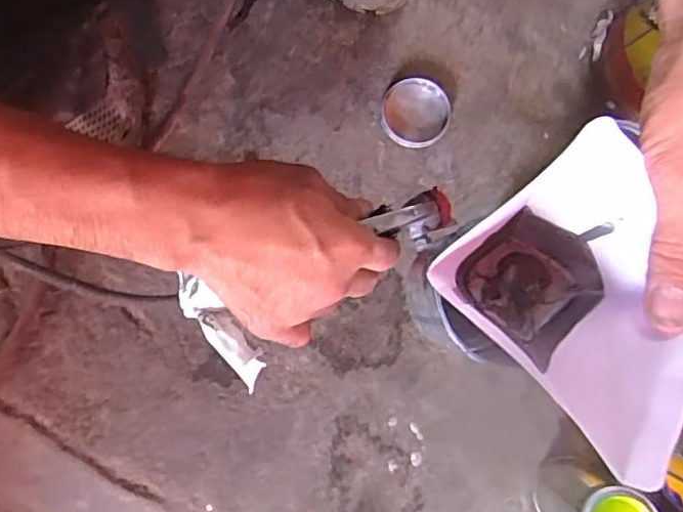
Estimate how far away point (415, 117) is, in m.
0.669
